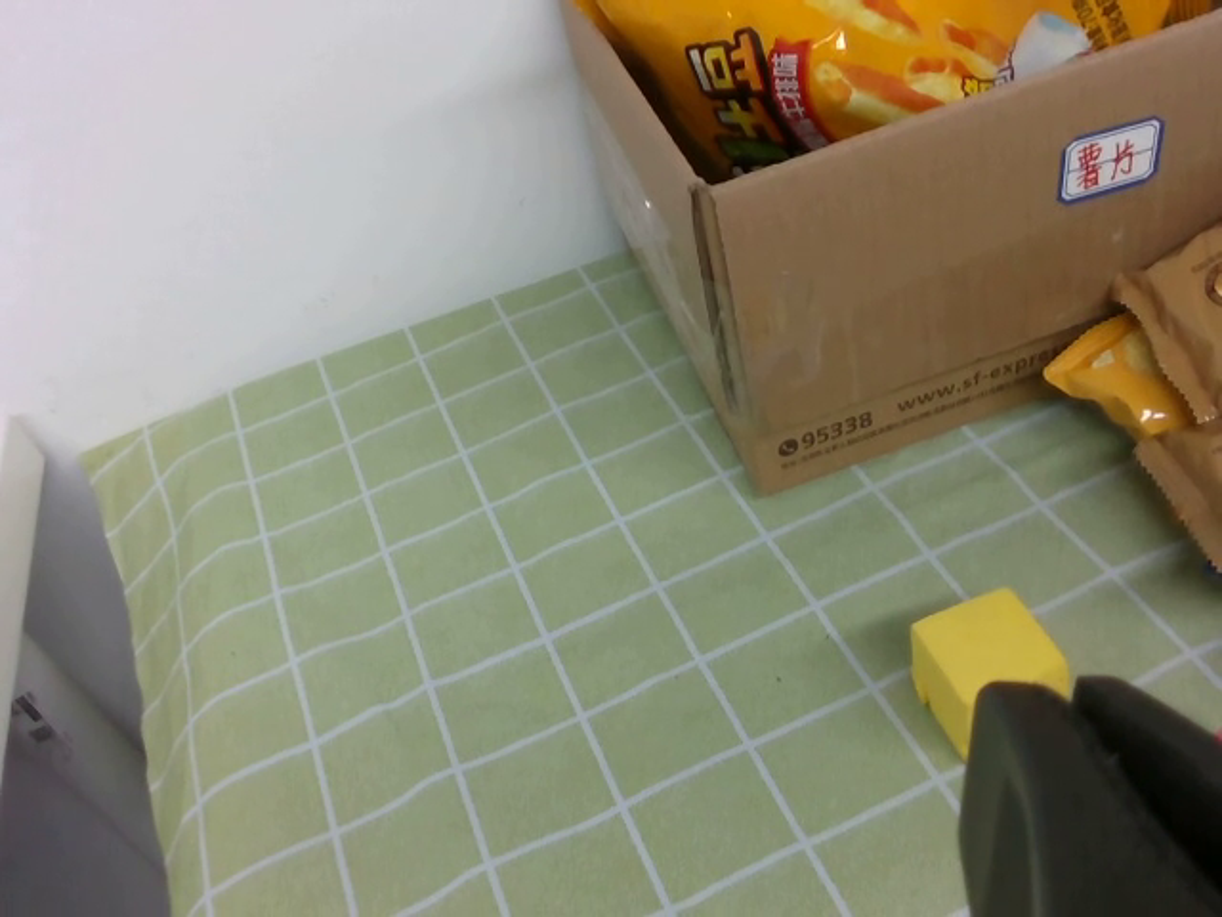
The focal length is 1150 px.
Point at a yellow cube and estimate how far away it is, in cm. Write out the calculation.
Position in the image: (984, 658)
Edges: (923, 701), (1042, 628)
Span in the image = sqrt((1042 - 923)^2 + (701 - 628)^2) = 140 px
Actual span ≈ 5.0 cm
Depth = focal length * actual span / span in the image = 1150 * 5.0 / 140 = 41.1 cm
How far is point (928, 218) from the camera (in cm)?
41.3
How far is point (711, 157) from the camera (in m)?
0.52
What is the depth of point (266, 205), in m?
0.60
